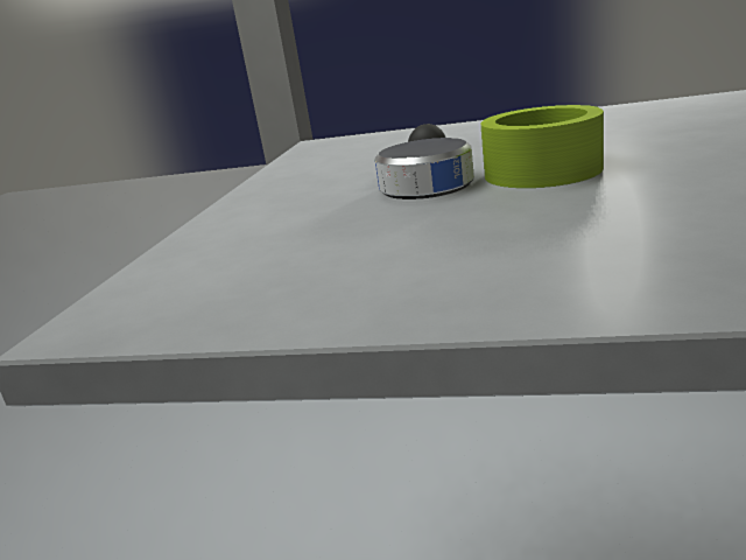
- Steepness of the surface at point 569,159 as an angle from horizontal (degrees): 90 deg
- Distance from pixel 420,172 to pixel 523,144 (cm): 8.5 centimetres
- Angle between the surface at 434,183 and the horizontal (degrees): 90 deg
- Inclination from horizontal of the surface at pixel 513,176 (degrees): 90 deg
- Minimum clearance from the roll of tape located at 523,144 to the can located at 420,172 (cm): 0.9 centimetres
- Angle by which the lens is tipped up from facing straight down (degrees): 68 deg
